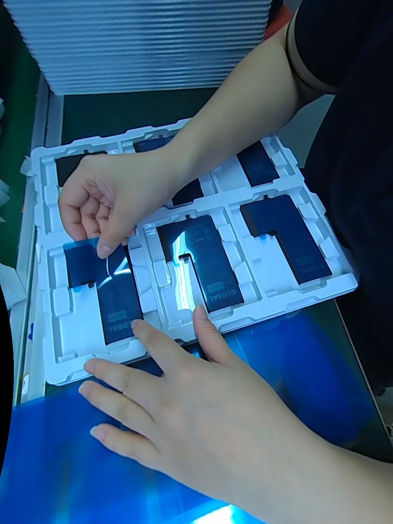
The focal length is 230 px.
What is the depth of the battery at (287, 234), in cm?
26.3
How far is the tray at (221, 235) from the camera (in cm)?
26.9
